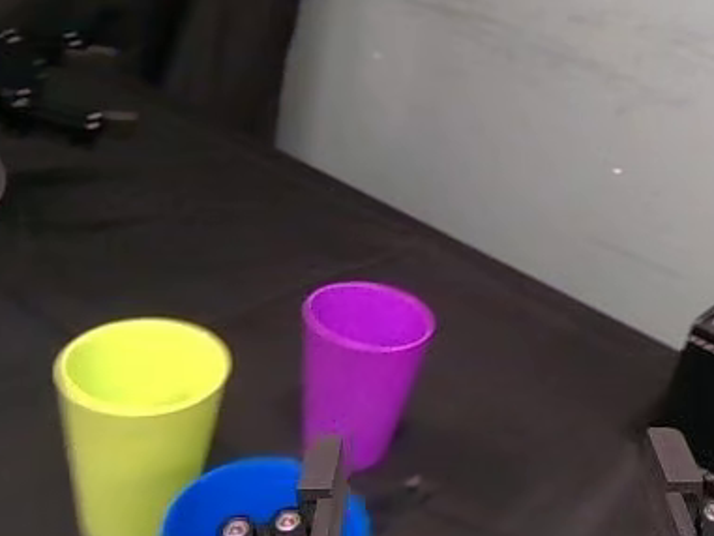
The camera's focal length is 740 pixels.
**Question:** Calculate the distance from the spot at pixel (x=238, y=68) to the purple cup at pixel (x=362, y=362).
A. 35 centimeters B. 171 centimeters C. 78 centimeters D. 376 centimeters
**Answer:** C

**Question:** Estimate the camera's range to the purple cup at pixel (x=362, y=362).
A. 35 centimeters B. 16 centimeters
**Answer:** A

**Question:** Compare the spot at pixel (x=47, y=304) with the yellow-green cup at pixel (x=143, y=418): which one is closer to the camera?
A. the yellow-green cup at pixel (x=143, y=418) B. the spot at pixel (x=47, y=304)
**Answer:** A

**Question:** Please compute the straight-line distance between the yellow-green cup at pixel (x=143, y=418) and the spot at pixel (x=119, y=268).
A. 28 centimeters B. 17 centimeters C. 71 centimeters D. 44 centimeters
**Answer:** A

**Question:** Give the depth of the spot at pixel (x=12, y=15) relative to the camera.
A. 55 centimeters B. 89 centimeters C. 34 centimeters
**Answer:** B

